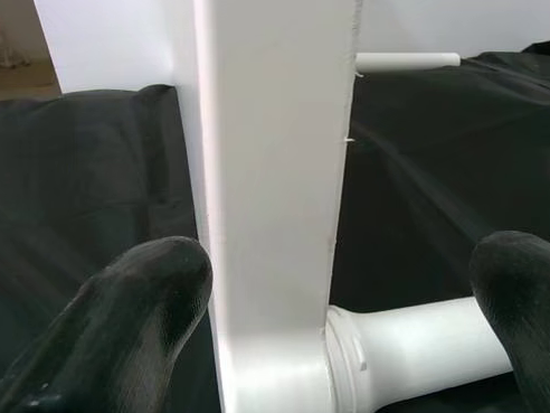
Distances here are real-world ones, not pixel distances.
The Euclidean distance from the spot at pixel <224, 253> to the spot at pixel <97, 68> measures 19.4 in.
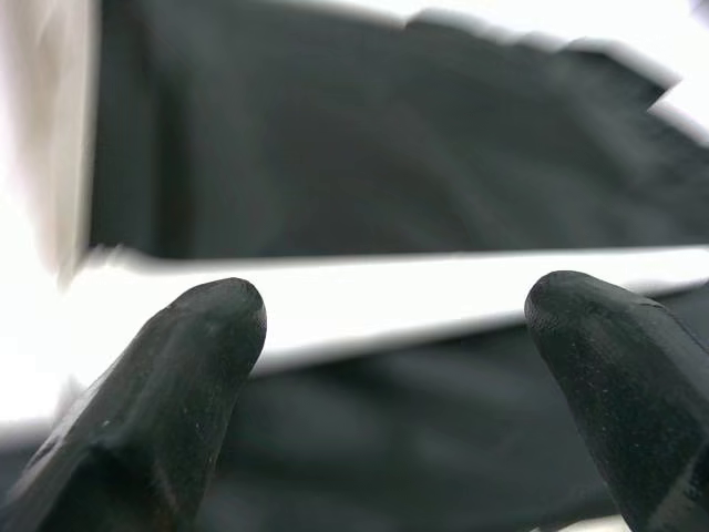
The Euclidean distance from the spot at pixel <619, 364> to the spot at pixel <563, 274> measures 1.2 in.
